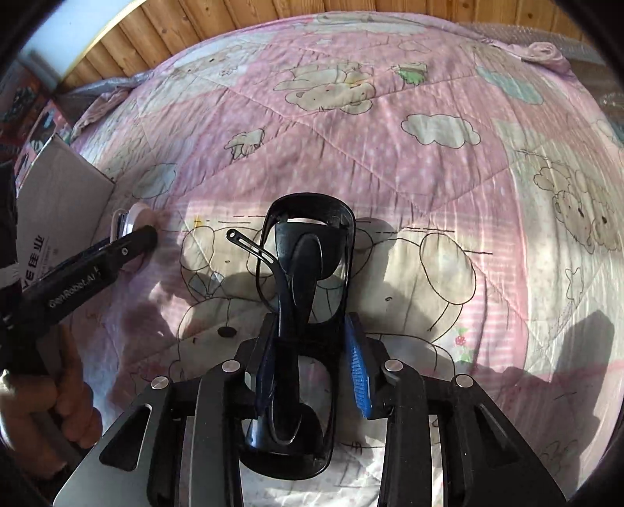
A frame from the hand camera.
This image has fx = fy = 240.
Q: Give me the range from the camera to the spot at column 234, row 288.
A: 5.6 inches
Q: What's the straight distance from the spot at column 392, row 287 over to the spot at column 250, row 406?
A: 3.6 inches
Q: What's the depth to the spot at column 250, row 406?
A: 2.4 inches
Q: How much further from the lens than the spot at column 374, row 394 is the spot at column 392, row 287?
A: 2.2 inches
Q: Camera distance of the spot at column 187, row 165?
A: 7.5 inches
Q: Next: the spot at column 356, row 62 or the spot at column 453, row 263, which is closer to the camera?
A: The spot at column 453, row 263
